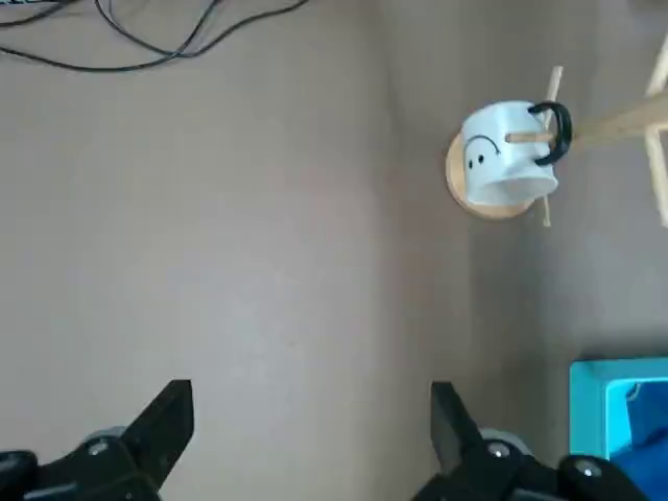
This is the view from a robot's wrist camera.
Operator: The gripper should point straight at the white mug. How far must it move in each in-plane direction?
(A) left 17.5 centimetres and down 10.2 centimetres
(B) left 17.5 centimetres and up 10.2 centimetres
(C) right 17.5 centimetres and down 10.2 centimetres
(D) right 17.5 centimetres and up 10.2 centimetres
Robot: (D)
Operator: Along the gripper's pointing direction, would the white mug lie beyond a 10 centimetres advance?
(A) No
(B) Yes
Robot: (B)
